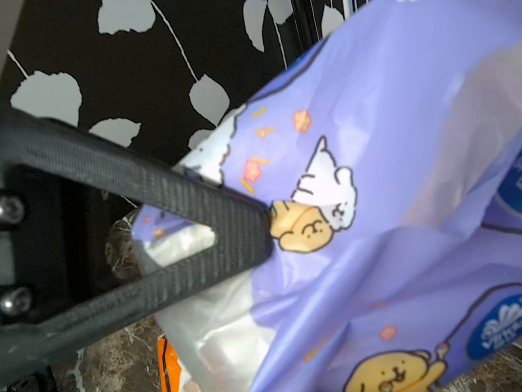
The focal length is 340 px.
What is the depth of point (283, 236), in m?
0.09
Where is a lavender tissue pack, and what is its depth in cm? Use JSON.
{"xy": [438, 151], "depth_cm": 7.5}
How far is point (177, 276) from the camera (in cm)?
9.1
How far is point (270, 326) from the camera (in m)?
0.09
